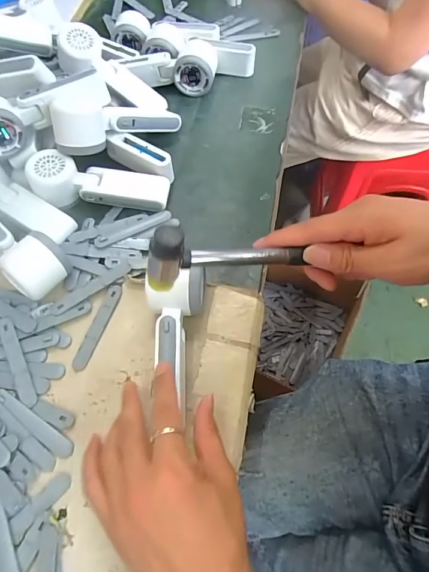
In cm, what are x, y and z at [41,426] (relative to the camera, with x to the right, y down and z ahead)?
(-15.8, 12.8, 34.9)

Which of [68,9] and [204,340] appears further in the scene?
[68,9]

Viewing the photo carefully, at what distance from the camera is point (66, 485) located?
331 millimetres

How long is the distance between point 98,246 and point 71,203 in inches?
3.09

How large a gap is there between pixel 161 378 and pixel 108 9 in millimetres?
708

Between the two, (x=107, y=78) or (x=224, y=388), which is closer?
(x=224, y=388)

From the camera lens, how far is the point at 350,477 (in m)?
0.42

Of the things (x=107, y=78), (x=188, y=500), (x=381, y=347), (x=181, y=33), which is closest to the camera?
(x=188, y=500)

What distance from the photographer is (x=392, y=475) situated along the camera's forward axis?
1.373 ft

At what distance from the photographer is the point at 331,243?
29.8cm

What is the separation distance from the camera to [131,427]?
0.941 feet

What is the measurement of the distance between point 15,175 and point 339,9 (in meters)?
0.55

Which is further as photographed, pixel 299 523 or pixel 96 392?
pixel 299 523

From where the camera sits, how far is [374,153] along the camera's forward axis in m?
0.81

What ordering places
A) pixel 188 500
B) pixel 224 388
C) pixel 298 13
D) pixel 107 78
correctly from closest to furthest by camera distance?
pixel 188 500 < pixel 224 388 < pixel 107 78 < pixel 298 13

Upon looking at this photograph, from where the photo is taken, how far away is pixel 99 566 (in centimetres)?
30.5

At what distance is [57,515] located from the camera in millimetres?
319

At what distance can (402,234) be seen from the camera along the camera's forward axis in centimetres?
26.9

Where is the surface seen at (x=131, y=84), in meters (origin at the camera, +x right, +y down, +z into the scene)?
(-0.116, -0.282, 0.523)

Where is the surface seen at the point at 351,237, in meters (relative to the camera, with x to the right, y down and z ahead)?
(0.102, -0.036, 0.288)

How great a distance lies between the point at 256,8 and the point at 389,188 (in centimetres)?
50.6

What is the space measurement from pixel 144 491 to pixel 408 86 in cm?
76.7

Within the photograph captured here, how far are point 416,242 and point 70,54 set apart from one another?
19.22 inches
